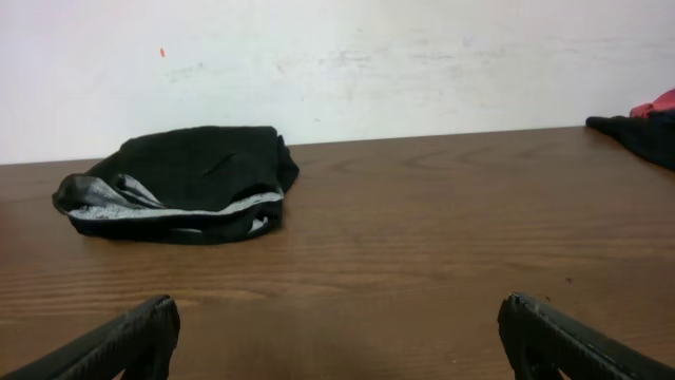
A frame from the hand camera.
* **the folded black garment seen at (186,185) sideways distance from gripper:** Left: 7.5 inches
* **end effector to the folded black garment axial:** 12.1 inches
